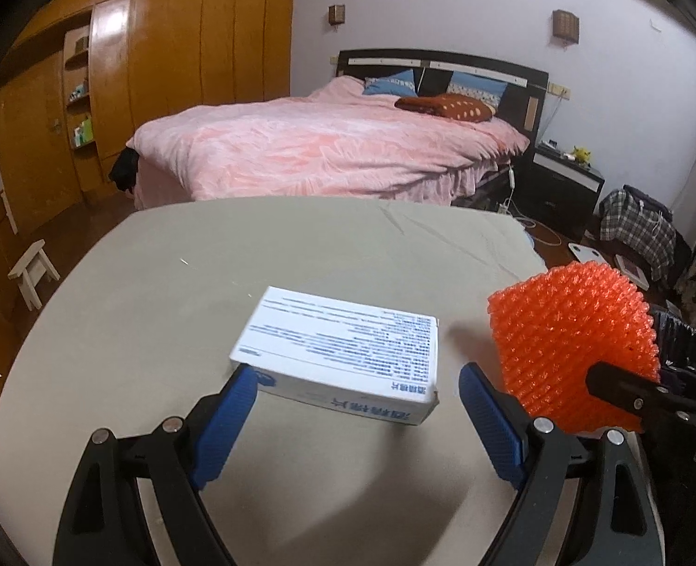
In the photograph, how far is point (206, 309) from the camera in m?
0.197

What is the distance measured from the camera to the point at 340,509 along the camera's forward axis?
0.101 meters

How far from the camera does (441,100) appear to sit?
127.1 centimetres

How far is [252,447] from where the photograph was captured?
123 mm

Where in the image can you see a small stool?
[31, 271]

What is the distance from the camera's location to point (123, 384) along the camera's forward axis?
140 mm

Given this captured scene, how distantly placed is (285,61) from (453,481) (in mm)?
3853

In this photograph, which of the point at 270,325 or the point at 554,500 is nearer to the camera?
the point at 554,500

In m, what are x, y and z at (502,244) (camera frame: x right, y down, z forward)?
(0.172, -0.044, 0.285)

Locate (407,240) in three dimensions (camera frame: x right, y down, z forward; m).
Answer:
(0.059, -0.042, 0.278)

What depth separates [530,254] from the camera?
275 mm

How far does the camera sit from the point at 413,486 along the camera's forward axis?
109 mm

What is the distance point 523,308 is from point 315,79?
342.6 cm

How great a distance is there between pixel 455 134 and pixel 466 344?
3.178 ft

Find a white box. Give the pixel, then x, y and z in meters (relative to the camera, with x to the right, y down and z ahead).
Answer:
(342, 351), at (-0.003, 0.033, 0.138)

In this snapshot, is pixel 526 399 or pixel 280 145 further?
pixel 280 145

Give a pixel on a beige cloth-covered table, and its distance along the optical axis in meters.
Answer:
[302,484], 0.110 meters

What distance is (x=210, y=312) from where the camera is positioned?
0.641ft

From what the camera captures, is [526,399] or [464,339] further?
[464,339]

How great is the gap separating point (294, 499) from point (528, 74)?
2347 mm
